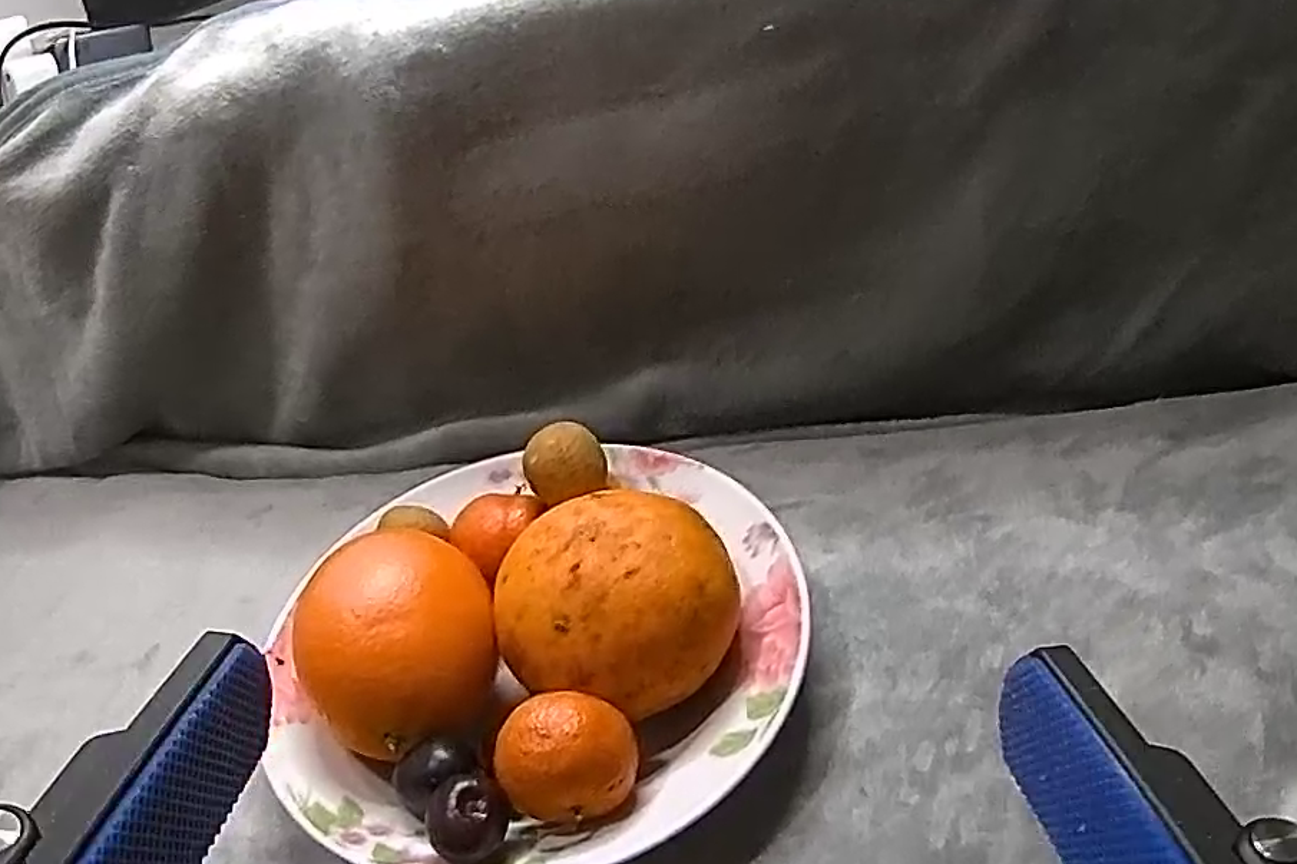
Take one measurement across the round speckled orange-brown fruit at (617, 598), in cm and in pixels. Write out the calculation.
Actual size ≈ 6.8 cm
Edges: (502, 566), (734, 631)
Apparent size = √((734 - 502)² + (631 - 566)²) = 241 px
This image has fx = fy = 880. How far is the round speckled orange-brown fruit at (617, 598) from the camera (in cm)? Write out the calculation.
Distance = focal length · actual size / apparent size = 880 · 6.8 / 241 = 24.8 cm
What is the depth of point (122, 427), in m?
0.431
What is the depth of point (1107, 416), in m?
0.321
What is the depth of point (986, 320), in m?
0.327
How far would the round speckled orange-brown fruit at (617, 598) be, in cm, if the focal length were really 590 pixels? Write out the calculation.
Distance = focal length · actual size / apparent size = 590 · 6.8 / 241 = 16.6 cm
